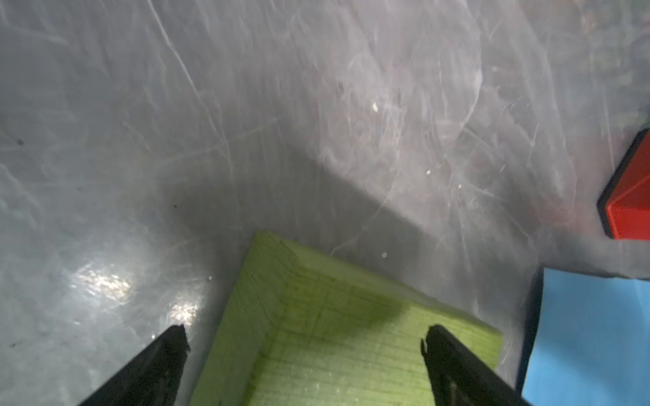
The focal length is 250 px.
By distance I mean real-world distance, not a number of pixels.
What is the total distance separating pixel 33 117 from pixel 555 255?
0.461 metres

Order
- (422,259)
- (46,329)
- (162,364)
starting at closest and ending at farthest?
1. (162,364)
2. (46,329)
3. (422,259)

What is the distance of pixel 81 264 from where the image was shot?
0.392 ft

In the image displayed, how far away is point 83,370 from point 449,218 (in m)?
0.264

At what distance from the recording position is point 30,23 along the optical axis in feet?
0.338

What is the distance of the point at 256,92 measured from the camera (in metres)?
0.149

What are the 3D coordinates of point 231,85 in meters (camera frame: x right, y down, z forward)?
(-0.055, -0.064, 0.142)

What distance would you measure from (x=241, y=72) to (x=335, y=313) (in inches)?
5.19

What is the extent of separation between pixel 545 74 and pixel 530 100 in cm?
3.6

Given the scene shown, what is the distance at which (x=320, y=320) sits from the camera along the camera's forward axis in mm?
102

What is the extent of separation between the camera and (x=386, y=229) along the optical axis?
7.92 inches

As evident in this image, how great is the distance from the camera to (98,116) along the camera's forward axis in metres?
0.117

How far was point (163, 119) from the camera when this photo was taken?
0.129m

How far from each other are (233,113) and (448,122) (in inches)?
6.96

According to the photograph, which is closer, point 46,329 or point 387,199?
point 46,329

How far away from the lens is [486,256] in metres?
0.257

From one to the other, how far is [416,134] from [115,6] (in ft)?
0.660

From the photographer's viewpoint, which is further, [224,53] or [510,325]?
[510,325]

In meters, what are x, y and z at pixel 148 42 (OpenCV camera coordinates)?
(-0.092, -0.078, 0.123)

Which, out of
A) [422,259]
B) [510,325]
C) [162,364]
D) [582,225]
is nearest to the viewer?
[162,364]

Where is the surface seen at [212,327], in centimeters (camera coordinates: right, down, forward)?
(-6.8, 7.0, 15.0)

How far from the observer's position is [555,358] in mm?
328

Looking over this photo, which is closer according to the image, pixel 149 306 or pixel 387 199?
pixel 149 306
